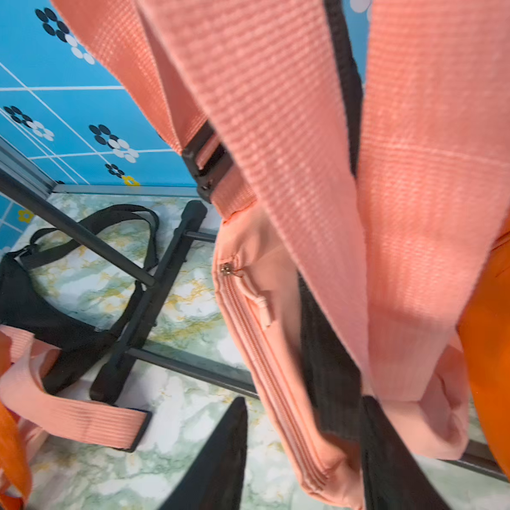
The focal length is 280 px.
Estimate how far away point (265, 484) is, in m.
0.31
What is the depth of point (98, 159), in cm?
57.6
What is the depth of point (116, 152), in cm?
55.0
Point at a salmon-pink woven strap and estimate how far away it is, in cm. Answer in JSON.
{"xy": [86, 422], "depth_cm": 32.4}
